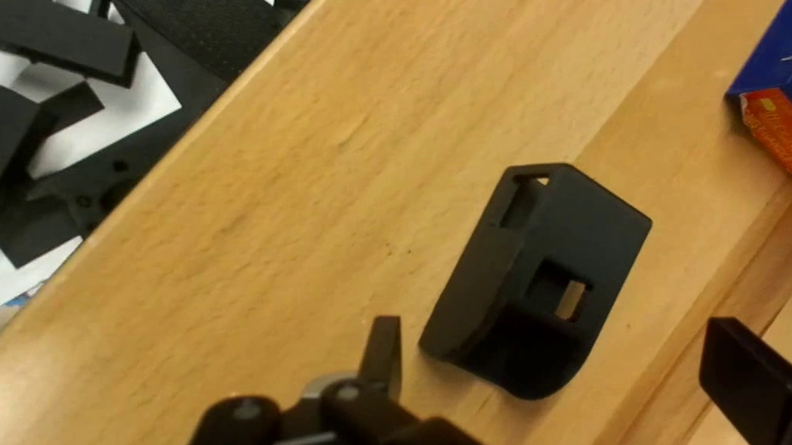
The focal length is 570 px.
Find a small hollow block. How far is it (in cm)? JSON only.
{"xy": [553, 248], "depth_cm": 19.1}
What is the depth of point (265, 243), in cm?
20.0
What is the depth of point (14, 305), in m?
0.370
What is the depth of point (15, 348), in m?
0.178
